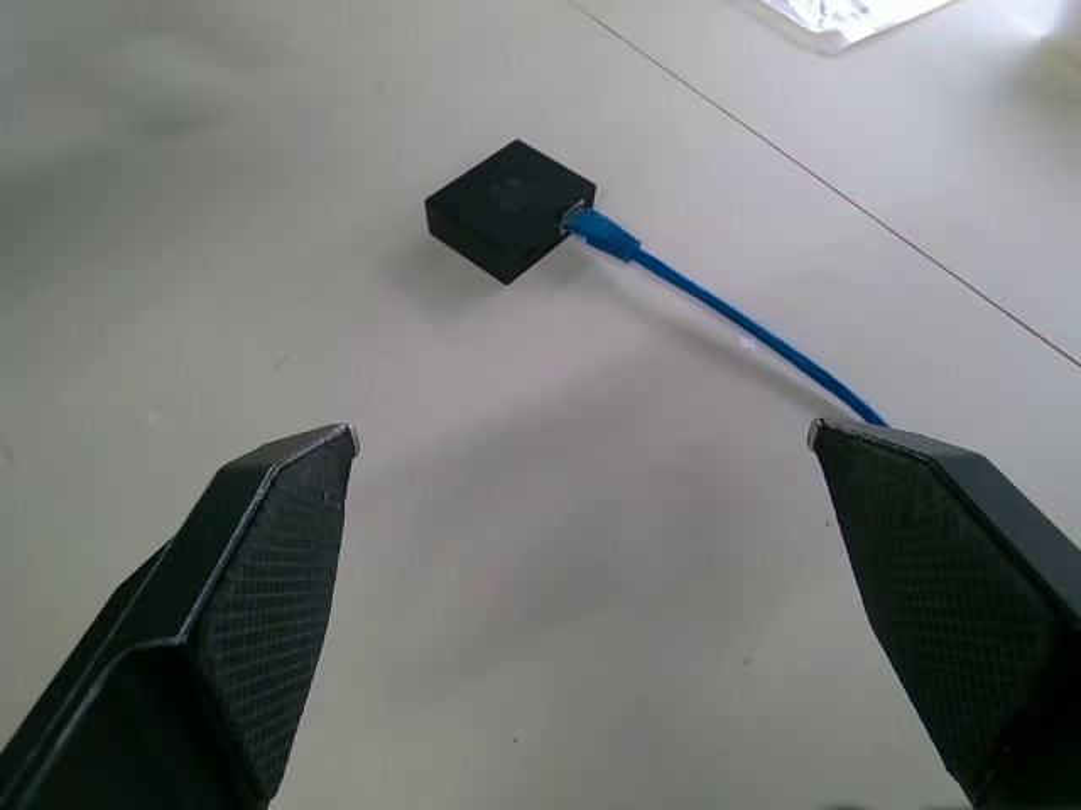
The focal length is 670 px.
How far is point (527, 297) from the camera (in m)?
0.254
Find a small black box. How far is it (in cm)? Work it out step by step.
Position in the image: (500, 211)
Edges: (468, 172), (556, 245)
Size in pixels = sqrt((556 - 468)^2 + (245 - 172)^2) = 114 px
Real size ≈ 4.6 cm
Distance = focal length * real size / size in pixels = 670 * 4.6 / 114 = 27.0 cm
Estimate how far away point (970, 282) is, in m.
0.265
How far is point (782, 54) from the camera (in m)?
0.362
